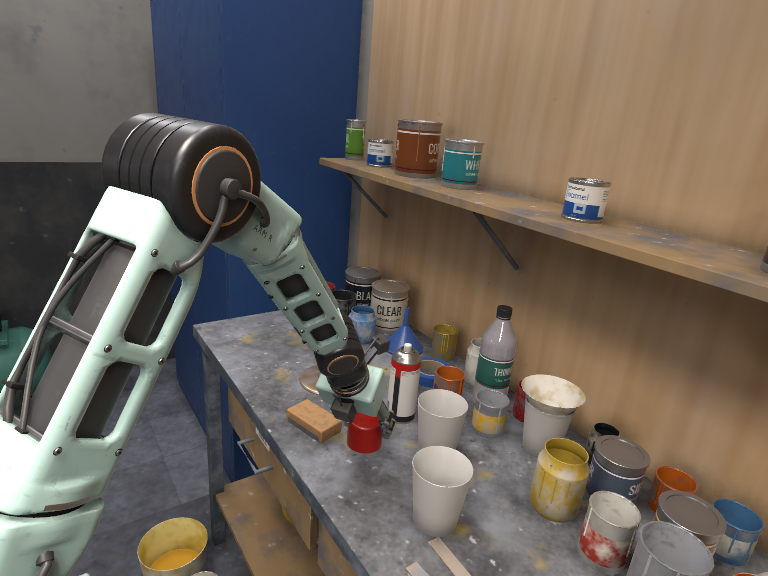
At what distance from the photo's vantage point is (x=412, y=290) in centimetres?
156.9

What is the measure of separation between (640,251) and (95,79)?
2.421m

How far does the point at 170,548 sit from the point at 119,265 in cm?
164.9

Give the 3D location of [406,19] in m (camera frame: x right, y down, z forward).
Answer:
(0.063, -0.756, 1.422)

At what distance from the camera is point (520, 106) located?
1139 millimetres

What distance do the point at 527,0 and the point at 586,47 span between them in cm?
19.7

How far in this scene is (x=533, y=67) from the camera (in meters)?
1.097

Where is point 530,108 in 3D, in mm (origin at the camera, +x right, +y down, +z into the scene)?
(324, -397, 1118)

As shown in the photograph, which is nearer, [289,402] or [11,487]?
[11,487]

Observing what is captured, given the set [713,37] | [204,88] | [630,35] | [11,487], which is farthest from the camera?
[204,88]

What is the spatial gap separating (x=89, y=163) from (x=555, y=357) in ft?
7.402

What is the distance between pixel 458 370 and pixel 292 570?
2.556 ft

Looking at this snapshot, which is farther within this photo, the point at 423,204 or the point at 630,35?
the point at 423,204

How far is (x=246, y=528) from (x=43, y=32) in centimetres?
213.7

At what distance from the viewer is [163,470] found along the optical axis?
205.3 centimetres

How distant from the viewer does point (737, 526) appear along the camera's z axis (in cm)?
85.6

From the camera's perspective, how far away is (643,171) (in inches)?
36.65

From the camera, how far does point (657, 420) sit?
97.3 centimetres

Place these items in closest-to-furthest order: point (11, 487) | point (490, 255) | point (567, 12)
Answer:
point (11, 487)
point (567, 12)
point (490, 255)

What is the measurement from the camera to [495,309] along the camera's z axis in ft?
4.223

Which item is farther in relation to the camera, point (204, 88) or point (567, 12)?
point (204, 88)

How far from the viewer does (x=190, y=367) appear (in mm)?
2320

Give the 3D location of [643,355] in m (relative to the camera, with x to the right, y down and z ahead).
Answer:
(0.503, 0.131, 0.978)
